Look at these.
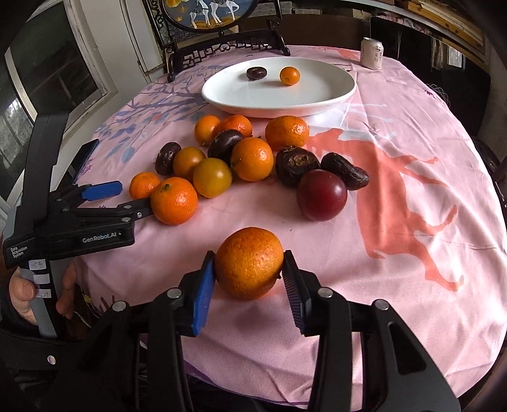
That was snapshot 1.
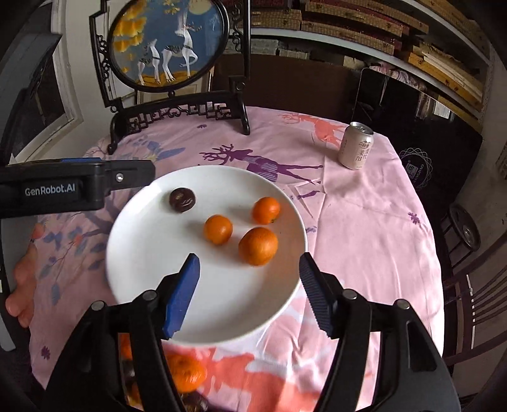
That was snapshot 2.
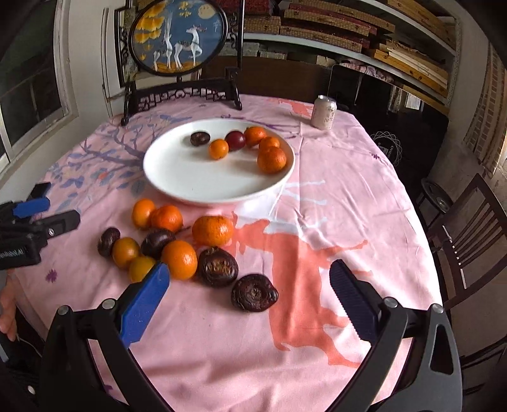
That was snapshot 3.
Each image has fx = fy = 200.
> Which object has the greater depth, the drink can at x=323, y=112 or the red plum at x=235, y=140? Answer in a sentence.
The drink can is deeper.
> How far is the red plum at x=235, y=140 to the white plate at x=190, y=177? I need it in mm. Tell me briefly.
Somewhere around 104 millimetres.
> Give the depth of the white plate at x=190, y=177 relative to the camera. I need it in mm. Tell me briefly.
297 millimetres from the camera.
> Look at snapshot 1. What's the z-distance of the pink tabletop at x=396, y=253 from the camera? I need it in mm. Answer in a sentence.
That's 118 millimetres.
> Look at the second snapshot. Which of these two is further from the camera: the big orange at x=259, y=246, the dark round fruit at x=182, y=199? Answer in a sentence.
The dark round fruit is further.
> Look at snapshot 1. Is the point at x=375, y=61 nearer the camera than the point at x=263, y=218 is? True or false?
False.
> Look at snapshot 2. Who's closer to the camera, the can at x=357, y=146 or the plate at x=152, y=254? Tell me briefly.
The plate, by the look of it.
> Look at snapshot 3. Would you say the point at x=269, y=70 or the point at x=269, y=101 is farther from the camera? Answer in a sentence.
The point at x=269, y=70 is deeper.
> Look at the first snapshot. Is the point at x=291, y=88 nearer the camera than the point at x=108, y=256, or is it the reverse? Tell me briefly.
Going with the point at x=108, y=256.
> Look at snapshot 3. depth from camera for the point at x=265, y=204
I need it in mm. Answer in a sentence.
The camera is 274 millimetres from the point at x=265, y=204.
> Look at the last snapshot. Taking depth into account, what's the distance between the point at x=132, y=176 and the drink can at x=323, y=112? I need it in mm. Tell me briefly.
roughly 477 millimetres
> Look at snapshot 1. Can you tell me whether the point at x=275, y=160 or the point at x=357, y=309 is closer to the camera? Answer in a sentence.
The point at x=357, y=309 is the nearer one.
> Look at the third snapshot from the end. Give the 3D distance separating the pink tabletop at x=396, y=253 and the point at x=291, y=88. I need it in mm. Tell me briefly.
Roughly 292 millimetres in a straight line.
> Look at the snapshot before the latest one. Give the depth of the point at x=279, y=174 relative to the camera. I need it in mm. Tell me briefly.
Approximately 340 millimetres.
